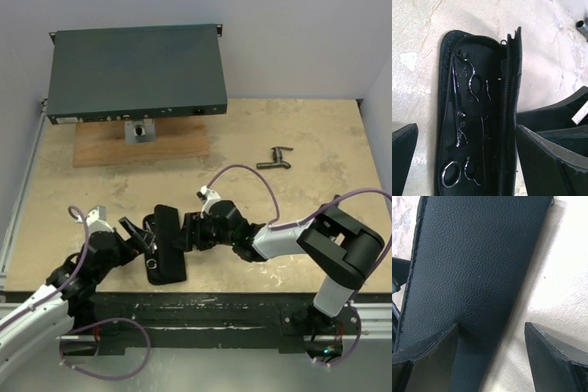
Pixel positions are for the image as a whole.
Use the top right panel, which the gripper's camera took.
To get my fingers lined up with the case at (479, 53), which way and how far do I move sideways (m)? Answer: 0.013 meters right
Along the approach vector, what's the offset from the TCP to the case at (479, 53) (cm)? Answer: 10.4 centimeters
